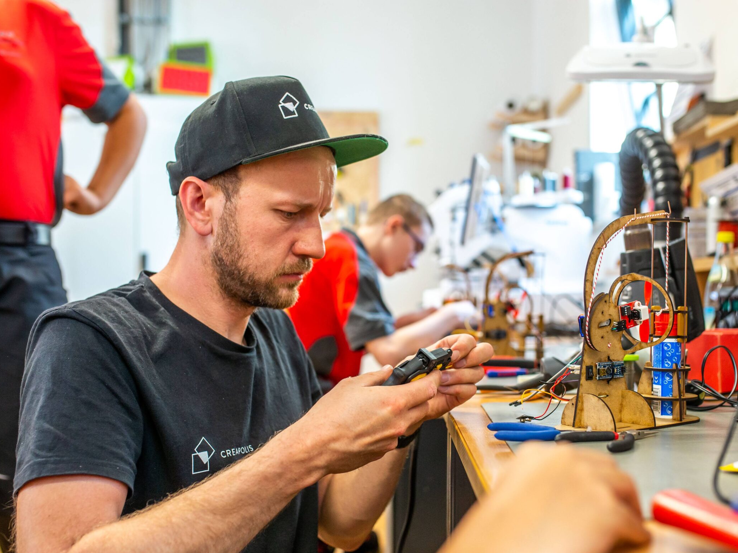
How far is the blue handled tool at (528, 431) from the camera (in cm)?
76.9
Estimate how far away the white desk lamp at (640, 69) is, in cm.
167.0
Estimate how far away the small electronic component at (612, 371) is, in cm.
83.5
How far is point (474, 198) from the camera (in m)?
2.639
